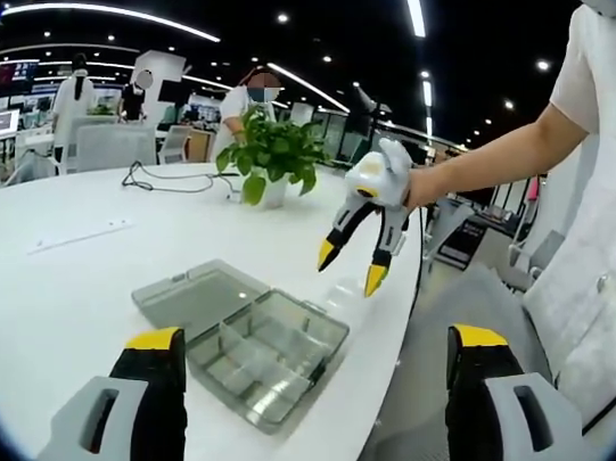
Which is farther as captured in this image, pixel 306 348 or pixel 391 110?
pixel 391 110

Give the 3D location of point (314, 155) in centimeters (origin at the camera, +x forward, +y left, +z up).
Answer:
(71.3, -2.0, 23.1)

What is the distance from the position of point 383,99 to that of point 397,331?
5.679 m

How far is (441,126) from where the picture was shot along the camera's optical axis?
490.5cm

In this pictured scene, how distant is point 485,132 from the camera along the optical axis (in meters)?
4.199

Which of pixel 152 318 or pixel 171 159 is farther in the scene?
pixel 171 159

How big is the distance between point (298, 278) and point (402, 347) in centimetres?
22.4

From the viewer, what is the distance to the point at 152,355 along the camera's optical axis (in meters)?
0.067

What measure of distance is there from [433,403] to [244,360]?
0.725 ft

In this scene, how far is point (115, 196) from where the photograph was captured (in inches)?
21.36

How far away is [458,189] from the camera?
31.5cm

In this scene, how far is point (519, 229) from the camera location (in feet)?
6.482

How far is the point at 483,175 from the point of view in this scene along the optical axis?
0.284 metres

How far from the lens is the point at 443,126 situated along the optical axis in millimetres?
4845

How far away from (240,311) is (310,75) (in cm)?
561.1

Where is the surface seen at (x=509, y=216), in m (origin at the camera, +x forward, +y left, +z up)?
(2.331, -2.645, 0.162)

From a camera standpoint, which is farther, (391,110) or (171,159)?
(391,110)
